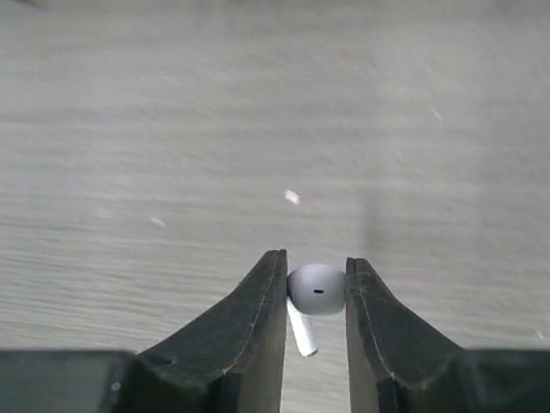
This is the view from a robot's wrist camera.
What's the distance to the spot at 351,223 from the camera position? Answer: 249 millimetres
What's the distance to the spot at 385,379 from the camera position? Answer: 63 millimetres
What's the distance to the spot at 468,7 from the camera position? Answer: 225 millimetres
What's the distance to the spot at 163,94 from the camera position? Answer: 284 millimetres
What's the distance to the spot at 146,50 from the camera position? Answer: 287 millimetres
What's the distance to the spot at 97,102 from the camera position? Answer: 299 millimetres
